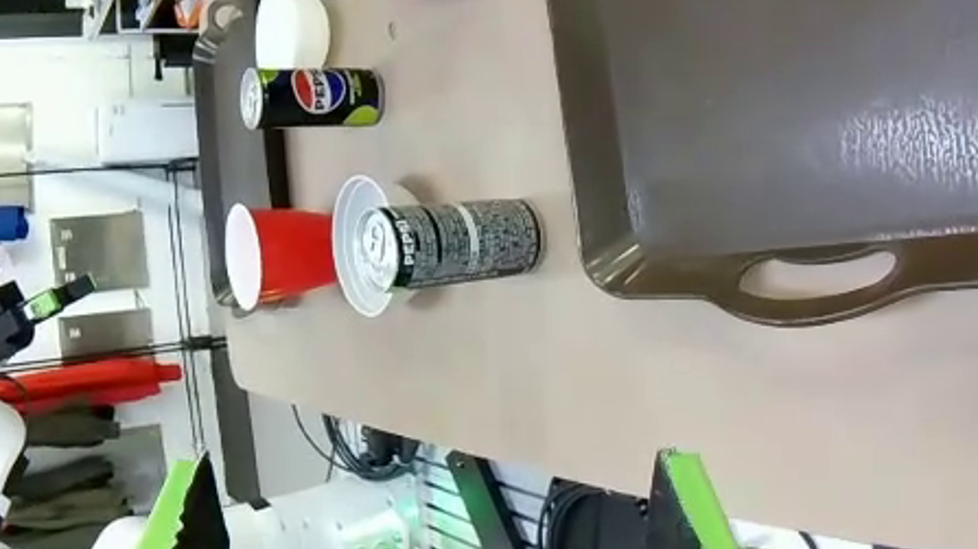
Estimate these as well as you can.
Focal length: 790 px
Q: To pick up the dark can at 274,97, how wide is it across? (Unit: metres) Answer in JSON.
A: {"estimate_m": 0.046}
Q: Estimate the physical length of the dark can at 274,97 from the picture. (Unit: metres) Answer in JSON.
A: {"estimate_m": 0.121}
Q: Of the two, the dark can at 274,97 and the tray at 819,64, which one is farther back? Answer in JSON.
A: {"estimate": "dark can"}
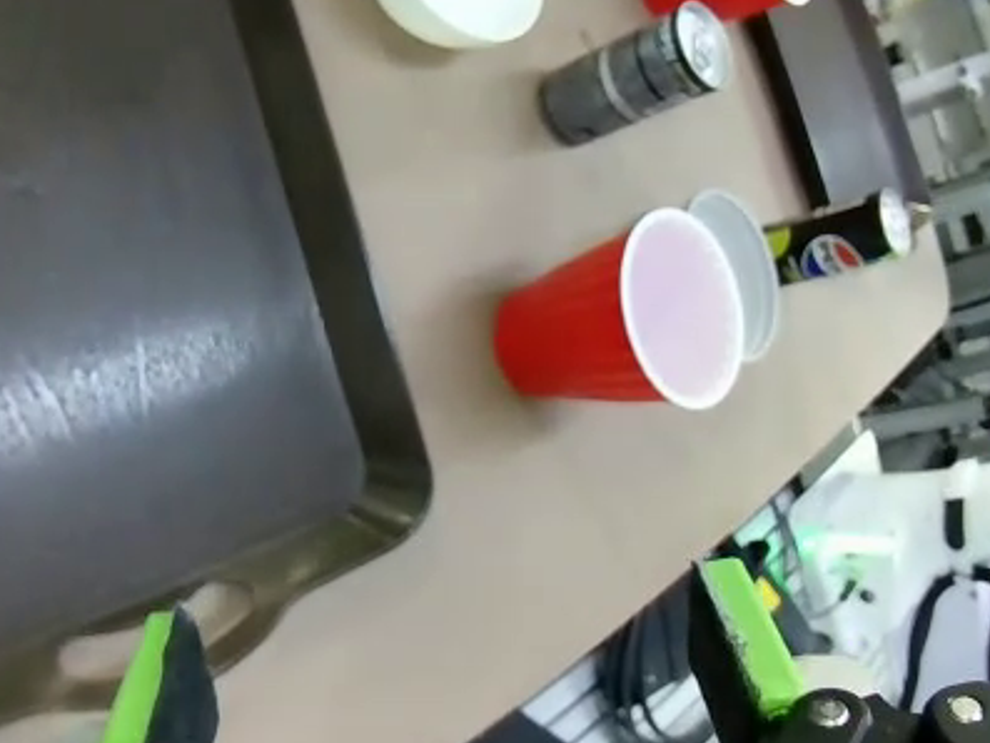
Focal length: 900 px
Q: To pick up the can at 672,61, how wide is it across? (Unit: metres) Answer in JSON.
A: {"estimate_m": 0.048}
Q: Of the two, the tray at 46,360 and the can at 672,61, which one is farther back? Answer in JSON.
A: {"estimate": "can"}
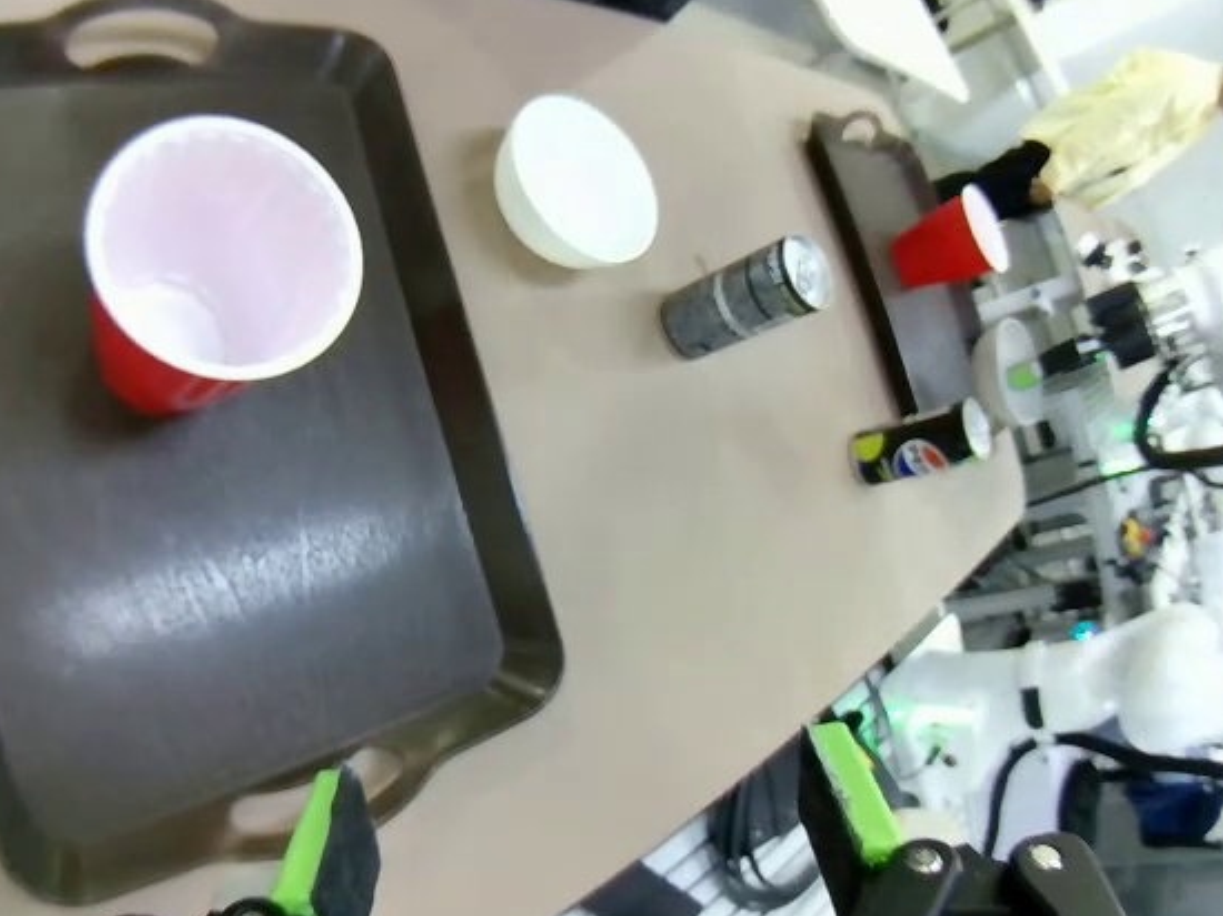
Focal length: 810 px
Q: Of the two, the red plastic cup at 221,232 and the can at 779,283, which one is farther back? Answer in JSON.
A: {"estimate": "can"}
